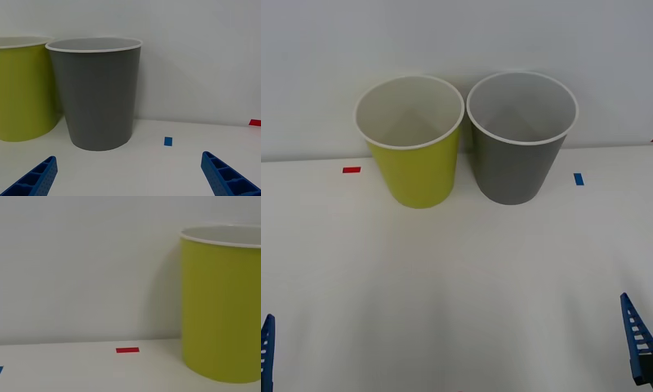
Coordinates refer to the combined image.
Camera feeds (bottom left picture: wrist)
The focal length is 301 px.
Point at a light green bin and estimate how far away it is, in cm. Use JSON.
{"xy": [236, 301], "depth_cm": 42.2}
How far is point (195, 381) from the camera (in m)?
0.51
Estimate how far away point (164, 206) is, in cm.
53.1
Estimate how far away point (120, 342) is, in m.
0.64
